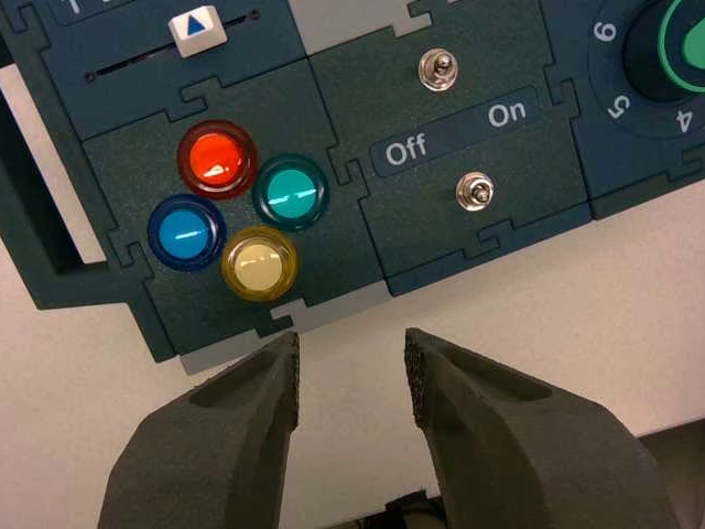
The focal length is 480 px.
Input: Camera-to-surface at (396,222) range?
a. 8.3 inches
b. 18.0 inches
c. 12.2 inches
Output: a
Input: What depth would a depth sensor at the camera report for the surface at (549,216)?
a. 8.7 inches
b. 4.1 inches
c. 1.9 inches
d. 0.9 inches
Output: a
Input: Depth reading at the surface at (543,497)?
a. 5.6 inches
b. 2.8 inches
Output: b
Input: Can you tell me whether the surface at (375,501) or the surface at (583,84) is closer to the camera?
a. the surface at (583,84)
b. the surface at (375,501)
Output: a
Input: Estimate the camera's range to the surface at (312,344).
a. 12.0 inches
b. 6.9 inches
c. 21.0 inches
Output: a
Input: Report the depth value at the surface at (315,375).
a. 19.6 inches
b. 12.2 inches
Output: b
Input: From the surface at (375,501), how far is the surface at (396,222)?
a. 30.6 inches
b. 8.7 inches
c. 16.3 inches
Output: b
